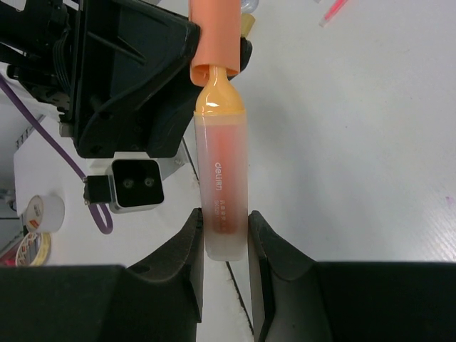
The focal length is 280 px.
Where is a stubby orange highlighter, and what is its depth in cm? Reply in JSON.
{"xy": [221, 117], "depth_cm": 11.8}
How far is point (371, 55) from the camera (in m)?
0.32
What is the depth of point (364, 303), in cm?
3.1
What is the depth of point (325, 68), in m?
0.35
